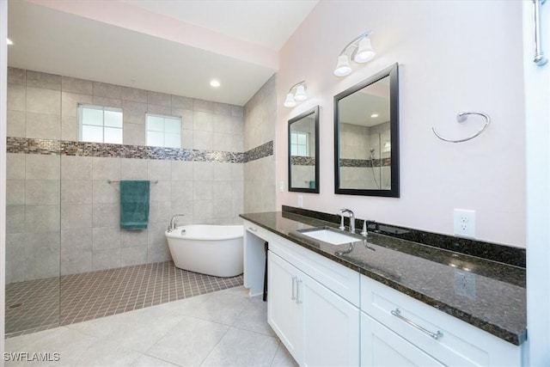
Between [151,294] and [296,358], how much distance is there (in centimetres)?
180

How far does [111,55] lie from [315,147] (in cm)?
240

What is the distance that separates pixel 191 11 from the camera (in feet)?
7.01

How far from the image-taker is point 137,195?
3.19m

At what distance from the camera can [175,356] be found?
155 centimetres

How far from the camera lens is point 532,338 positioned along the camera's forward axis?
0.49 meters

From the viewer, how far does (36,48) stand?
7.52ft

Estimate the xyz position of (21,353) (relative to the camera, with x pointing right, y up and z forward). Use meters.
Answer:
(-1.76, -1.18, 1.56)

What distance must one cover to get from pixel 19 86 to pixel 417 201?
14.1 feet

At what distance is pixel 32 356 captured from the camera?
155cm

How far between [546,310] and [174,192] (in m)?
3.68

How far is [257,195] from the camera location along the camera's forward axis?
11.0 feet

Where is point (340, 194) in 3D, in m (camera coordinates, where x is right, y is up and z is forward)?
(0.52, -0.09, 1.79)

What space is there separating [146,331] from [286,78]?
9.07 ft

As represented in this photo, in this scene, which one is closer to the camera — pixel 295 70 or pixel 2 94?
pixel 2 94

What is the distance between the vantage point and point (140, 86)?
10.5 ft

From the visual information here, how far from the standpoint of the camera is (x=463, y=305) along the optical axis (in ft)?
1.95

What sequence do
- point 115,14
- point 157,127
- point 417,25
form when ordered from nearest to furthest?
point 417,25 → point 115,14 → point 157,127

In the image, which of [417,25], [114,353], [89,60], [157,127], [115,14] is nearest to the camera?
[417,25]

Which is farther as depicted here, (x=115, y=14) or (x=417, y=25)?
(x=115, y=14)

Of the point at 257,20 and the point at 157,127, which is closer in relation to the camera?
the point at 257,20

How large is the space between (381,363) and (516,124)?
40.9 inches

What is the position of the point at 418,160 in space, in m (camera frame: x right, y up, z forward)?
(0.78, 0.13, 1.22)
